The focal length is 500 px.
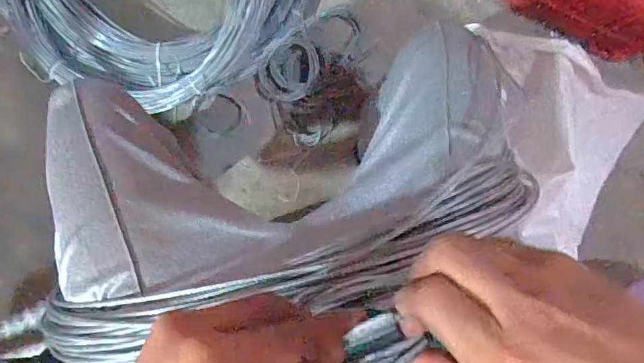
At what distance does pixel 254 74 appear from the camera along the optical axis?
98.7 centimetres

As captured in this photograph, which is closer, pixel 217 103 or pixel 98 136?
pixel 98 136

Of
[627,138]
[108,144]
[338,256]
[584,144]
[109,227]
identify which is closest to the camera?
[338,256]

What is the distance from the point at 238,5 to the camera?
2.989 ft

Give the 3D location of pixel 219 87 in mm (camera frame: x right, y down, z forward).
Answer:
(-201, -184, 975)

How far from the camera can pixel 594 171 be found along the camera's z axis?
1031 mm

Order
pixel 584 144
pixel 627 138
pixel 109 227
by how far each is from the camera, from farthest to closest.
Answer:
pixel 627 138 > pixel 584 144 > pixel 109 227

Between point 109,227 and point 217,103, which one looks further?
point 217,103

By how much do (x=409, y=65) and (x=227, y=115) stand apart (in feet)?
1.804

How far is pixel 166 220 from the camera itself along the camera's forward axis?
0.437 metres

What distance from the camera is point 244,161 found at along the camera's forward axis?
3.443 ft

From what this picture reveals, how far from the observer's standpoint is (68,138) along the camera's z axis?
481 mm

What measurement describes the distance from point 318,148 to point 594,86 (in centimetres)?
52.5

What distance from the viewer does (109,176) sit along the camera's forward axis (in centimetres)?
45.1

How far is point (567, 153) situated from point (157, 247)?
73.6 cm

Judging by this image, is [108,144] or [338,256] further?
[108,144]

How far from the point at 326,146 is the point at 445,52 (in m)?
0.556

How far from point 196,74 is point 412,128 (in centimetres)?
57.3

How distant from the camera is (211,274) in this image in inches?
15.98

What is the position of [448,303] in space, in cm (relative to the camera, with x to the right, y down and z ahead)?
(5.6, 5.4, 22.5)

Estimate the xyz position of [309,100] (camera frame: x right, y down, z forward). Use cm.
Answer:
(-2.7, -16.8, 103.6)

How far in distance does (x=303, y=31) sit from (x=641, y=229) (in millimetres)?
901

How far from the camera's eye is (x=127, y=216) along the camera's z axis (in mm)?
432
